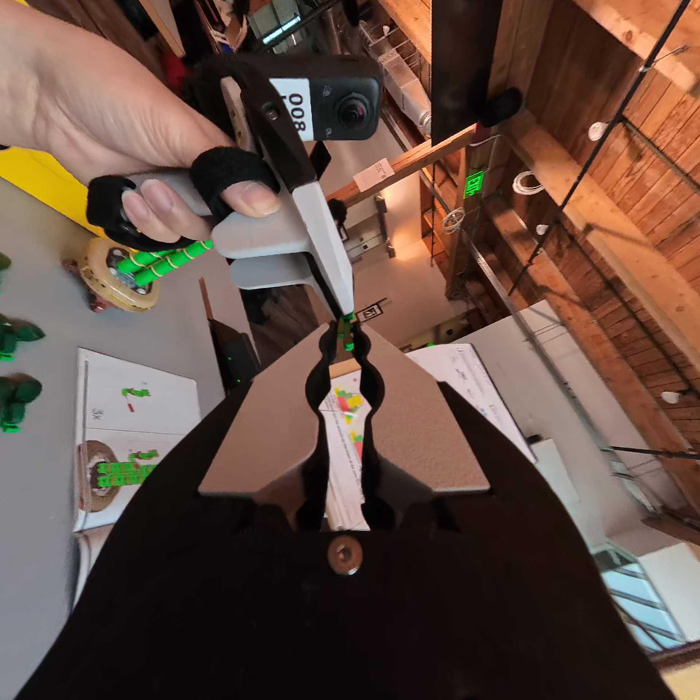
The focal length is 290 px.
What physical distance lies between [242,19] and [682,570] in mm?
7621

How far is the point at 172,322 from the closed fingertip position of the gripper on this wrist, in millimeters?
477

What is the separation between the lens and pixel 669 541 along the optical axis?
121.49 inches

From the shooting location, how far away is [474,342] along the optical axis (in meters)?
4.66

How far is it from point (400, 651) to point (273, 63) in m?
0.27

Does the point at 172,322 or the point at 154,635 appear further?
the point at 172,322

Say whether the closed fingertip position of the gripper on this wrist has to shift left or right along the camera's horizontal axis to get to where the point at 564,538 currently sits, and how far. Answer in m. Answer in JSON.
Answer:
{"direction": "right", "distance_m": 0.042}

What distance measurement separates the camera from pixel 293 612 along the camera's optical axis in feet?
0.14

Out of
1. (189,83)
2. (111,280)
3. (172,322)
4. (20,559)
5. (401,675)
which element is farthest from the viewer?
(172,322)

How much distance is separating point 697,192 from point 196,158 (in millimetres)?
3294

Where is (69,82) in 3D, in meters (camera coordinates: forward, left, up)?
(0.127, 0.122, 0.116)

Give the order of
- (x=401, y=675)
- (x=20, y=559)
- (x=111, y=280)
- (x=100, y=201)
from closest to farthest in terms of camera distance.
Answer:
(x=401, y=675) < (x=100, y=201) < (x=20, y=559) < (x=111, y=280)

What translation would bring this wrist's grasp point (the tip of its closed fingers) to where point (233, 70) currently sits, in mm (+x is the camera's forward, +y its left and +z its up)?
(9, 63, 141)

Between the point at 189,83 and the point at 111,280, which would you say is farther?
the point at 111,280

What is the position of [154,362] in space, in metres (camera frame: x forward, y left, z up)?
(0.436, 0.290, -0.019)

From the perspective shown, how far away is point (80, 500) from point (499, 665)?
1.220 feet

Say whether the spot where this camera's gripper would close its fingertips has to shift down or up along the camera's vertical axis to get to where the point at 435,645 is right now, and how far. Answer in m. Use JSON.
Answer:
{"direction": "down", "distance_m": 0.054}

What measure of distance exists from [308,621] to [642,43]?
314.0 centimetres

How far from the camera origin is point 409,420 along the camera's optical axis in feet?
0.27

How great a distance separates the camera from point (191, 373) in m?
0.50

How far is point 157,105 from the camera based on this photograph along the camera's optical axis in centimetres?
13.5

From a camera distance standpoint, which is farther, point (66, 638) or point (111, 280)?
point (111, 280)

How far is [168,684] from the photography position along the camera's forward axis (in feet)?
0.12

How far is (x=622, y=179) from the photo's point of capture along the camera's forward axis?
8.416 ft

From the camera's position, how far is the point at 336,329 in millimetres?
140

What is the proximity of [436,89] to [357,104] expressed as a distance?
3444 mm

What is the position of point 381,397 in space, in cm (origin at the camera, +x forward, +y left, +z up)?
(9.1, -1.0, -1.5)
